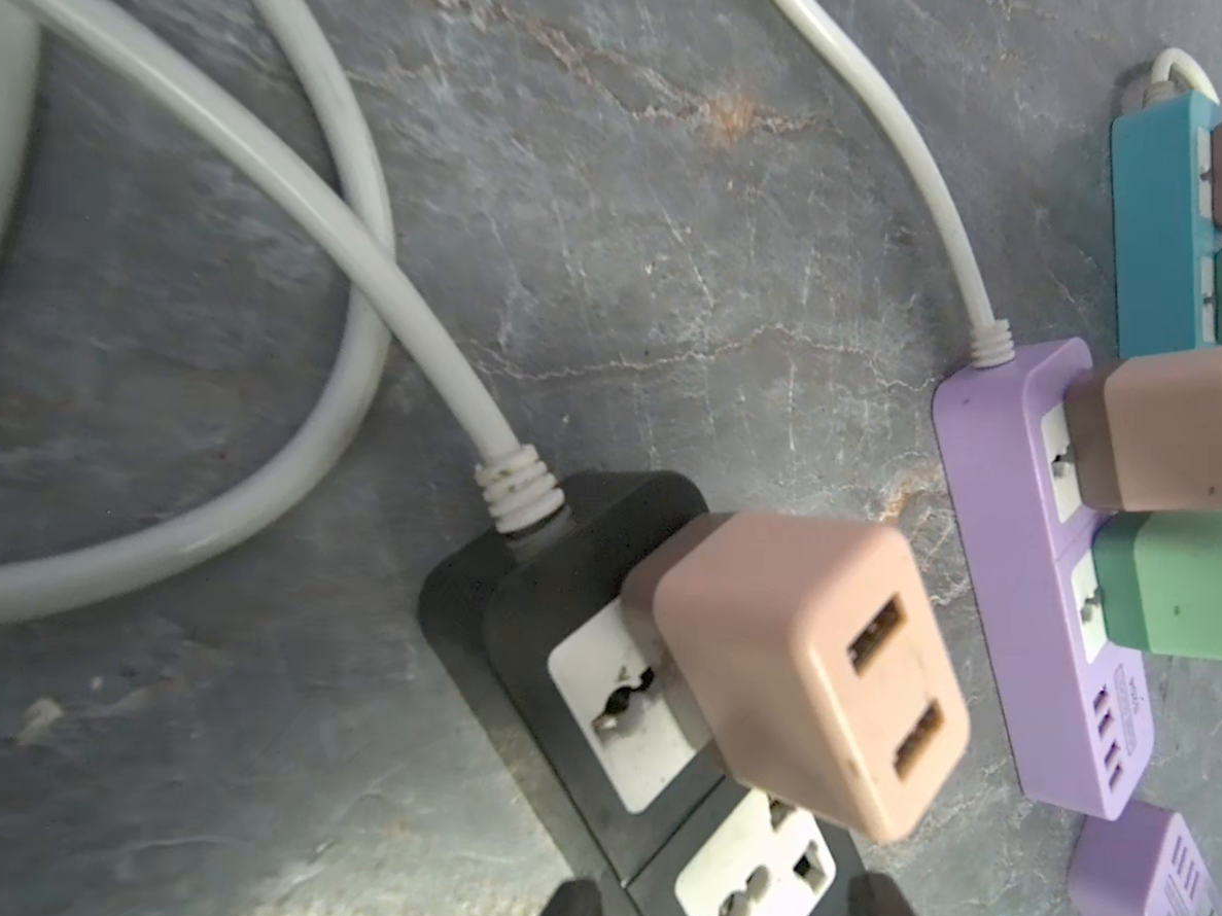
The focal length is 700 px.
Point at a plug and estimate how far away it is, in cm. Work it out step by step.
Position in the image: (1170, 421)
Opposite edges: (1158, 355), (1175, 508)
Apparent size = sqrt((1175 - 1158)^2 + (508 - 355)^2) = 154 px
Actual size: about 4.3 cm
Distance from the camera = focal length * actual size / apparent size = 700 * 4.3 / 154 = 19.5 cm
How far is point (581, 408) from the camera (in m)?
0.150
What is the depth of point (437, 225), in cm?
13.1
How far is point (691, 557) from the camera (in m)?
0.112
